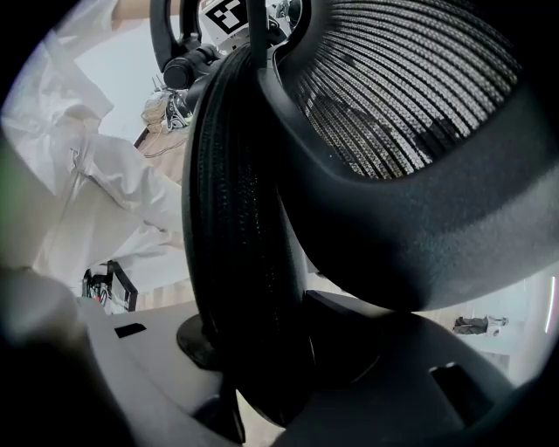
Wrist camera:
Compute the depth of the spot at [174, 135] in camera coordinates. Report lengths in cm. 115.3 cm
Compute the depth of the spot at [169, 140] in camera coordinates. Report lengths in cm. 113.1 cm
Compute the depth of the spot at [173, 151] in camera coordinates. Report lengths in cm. 110.1 cm
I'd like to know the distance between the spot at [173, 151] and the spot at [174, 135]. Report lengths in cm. 29.2 cm
